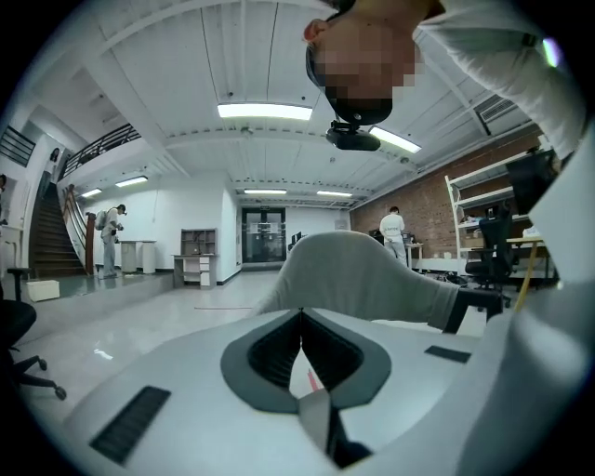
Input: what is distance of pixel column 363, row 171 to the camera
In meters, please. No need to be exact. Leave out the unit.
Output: 3.60
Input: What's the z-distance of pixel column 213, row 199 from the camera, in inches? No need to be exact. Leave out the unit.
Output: 119
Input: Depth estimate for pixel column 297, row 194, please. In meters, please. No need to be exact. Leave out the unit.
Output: 4.63
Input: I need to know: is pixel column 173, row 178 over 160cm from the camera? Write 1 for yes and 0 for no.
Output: 1
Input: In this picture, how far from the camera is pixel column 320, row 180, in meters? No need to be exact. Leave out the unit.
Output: 4.21
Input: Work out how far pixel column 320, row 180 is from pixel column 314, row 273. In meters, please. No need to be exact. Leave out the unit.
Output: 4.36
